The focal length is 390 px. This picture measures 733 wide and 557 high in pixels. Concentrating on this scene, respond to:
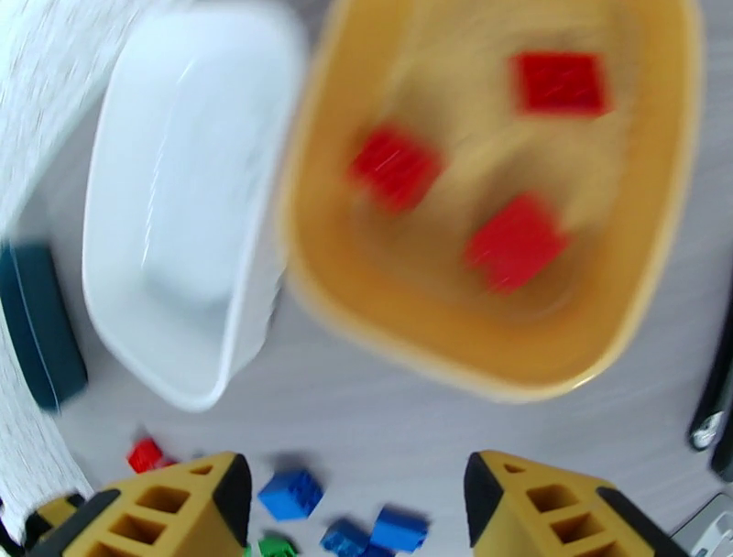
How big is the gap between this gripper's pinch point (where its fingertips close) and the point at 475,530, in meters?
0.031

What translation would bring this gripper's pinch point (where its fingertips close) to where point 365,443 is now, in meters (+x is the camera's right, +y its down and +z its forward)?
(-0.001, 0.065, 0.170)

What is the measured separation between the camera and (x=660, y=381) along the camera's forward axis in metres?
0.178

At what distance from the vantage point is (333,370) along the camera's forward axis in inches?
10.02

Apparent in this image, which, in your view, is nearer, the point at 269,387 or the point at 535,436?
the point at 535,436

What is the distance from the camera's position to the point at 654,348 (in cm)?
17.6

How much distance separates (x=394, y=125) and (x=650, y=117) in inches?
5.66

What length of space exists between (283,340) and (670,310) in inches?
10.01

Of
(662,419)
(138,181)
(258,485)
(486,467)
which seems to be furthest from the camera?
(258,485)

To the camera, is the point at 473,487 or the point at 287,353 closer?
the point at 473,487

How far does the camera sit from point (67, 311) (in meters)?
0.386

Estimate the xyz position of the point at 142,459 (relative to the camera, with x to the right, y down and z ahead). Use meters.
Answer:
(-0.254, 0.202, 0.352)

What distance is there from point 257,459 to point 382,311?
0.214m

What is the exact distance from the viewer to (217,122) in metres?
0.240

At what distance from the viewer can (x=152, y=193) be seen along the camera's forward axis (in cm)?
27.3

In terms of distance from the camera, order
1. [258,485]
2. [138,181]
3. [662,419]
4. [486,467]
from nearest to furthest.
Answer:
[486,467] → [662,419] → [138,181] → [258,485]

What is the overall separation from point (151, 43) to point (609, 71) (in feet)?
0.934

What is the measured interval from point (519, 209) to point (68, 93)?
473 millimetres

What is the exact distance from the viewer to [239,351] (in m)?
0.212

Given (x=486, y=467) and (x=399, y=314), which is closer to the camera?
(x=486, y=467)

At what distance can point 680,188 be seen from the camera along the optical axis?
0.106 m

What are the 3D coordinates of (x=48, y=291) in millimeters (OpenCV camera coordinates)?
(-398, 10, 358)

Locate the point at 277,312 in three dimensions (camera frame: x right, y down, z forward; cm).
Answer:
(-5.8, 2.0, 25.9)

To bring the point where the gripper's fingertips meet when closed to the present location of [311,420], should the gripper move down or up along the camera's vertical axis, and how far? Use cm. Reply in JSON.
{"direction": "down", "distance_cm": 5.2}

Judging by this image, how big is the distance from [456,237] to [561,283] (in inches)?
2.50

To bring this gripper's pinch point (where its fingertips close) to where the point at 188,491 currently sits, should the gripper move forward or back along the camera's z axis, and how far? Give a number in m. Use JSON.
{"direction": "back", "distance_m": 0.023}

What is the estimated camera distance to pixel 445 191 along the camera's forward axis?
0.201m
